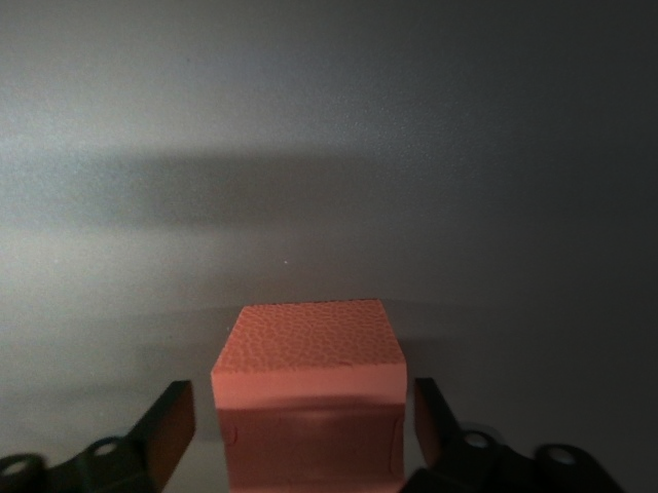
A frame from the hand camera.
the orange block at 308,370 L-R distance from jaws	0.004 meters right.
